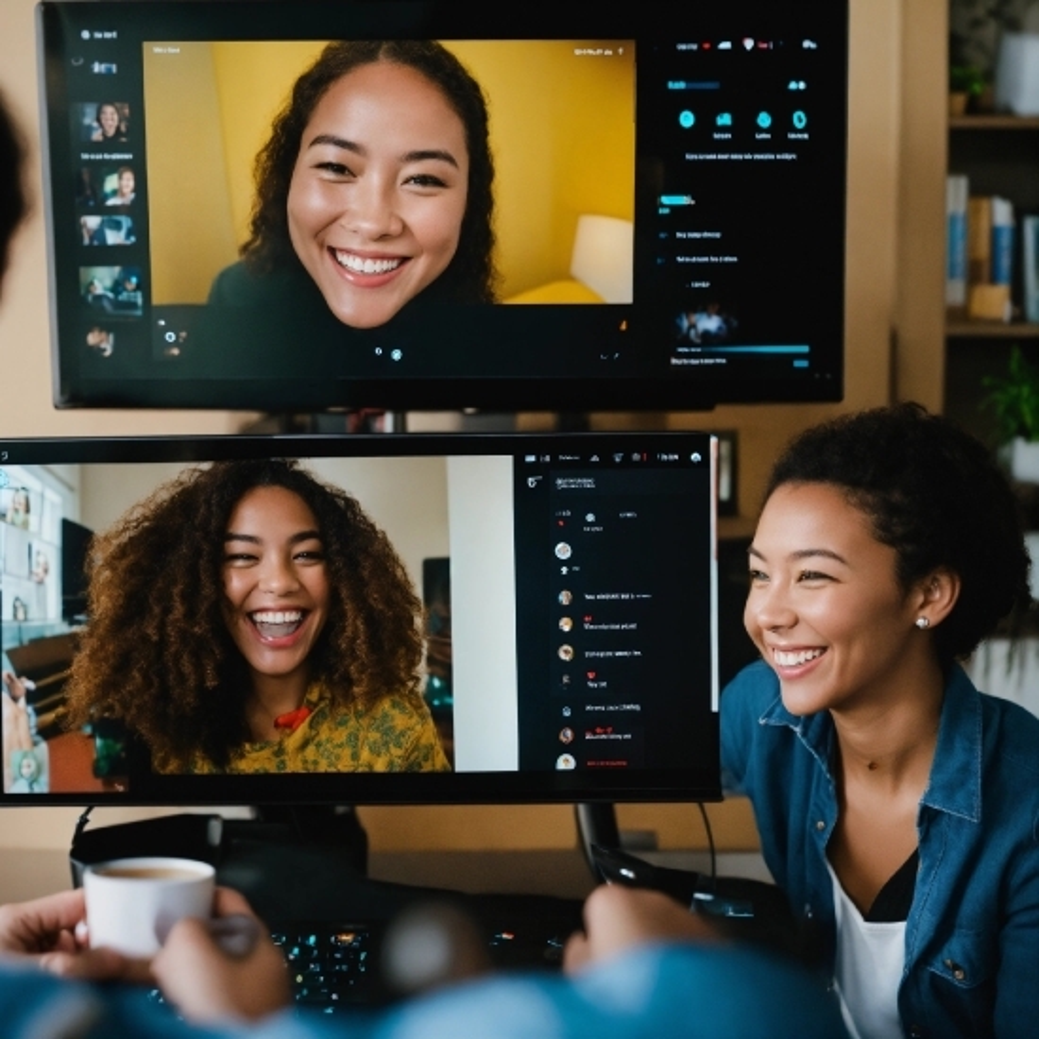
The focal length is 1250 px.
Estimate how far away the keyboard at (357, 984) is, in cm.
102.1
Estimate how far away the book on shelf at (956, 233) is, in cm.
211.3
